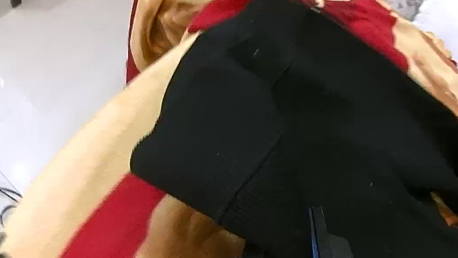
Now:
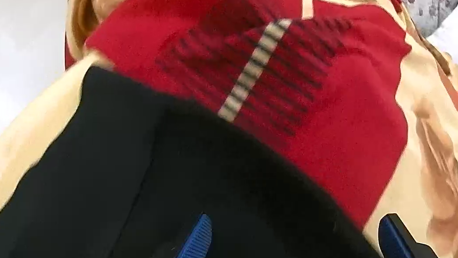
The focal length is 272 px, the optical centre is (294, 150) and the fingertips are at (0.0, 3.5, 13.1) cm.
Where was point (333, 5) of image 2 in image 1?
[337, 2]
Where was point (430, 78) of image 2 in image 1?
[418, 40]
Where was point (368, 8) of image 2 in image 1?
out of view
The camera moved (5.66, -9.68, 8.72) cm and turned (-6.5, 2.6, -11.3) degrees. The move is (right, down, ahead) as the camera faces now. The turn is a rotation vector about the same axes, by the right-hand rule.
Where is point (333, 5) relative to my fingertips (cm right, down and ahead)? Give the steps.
In image 1: (337, 2)
Lens distortion: too large to triangulate
Depth ≈ 24.2 cm
Right of the camera ≈ 3.9 cm
Down from the camera ≈ -14.5 cm
Offset = (right, down, depth) - fingertips = (3.9, -14.5, 24.2) - (0.0, 3.5, 13.1) = (3.9, -18.0, 11.1) cm
Would closing now pinch that exact spot? no
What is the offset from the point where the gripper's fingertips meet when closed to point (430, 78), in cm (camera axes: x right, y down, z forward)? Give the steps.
In image 1: (418, 40)
Lens distortion: too large to triangulate
Depth ≈ 28.9 cm
Right of the camera ≈ 16.4 cm
Down from the camera ≈ -8.6 cm
Offset = (right, down, depth) - fingertips = (16.4, -8.6, 28.9) - (0.0, 3.5, 13.1) = (16.4, -12.1, 15.8) cm
Would closing now pinch that exact spot? no
